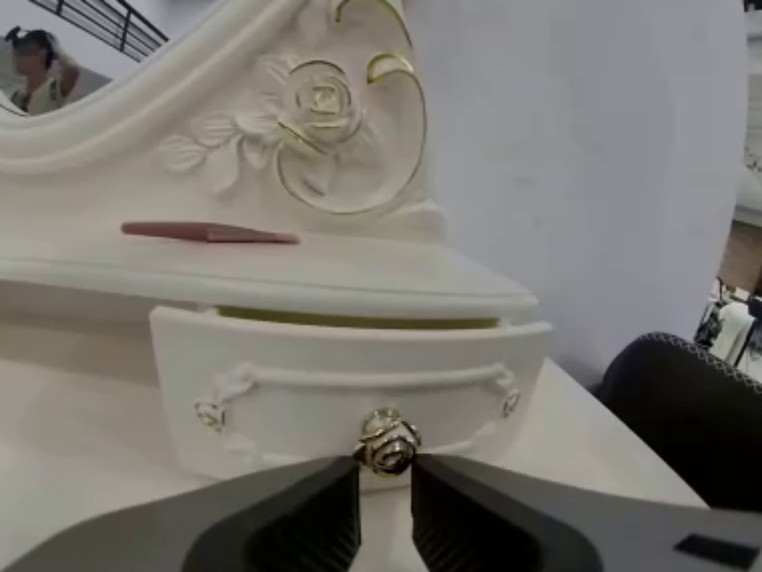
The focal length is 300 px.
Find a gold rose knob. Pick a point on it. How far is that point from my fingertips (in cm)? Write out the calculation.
Where the fingertips would meet: pixel (404, 440), depth ≈ 11.0 cm
Gold rose knob: pixel (390, 446), depth ≈ 9.0 cm
Ahead = object depth - fingertip depth = 9.0 - 11.0 = -2.0 cm
Right of the fingertips ≈ -0.6 cm
Down from the fingertips ≈ -0.8 cm
Straight-line distance = sqrt(ahead^2 + right^2 + down^2) = sqrt((-2.0)^2 + (-0.6)^2 + (-0.8)^2) = 2.2 cm
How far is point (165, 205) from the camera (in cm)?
20.6
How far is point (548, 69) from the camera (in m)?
0.252
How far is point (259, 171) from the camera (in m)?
0.212
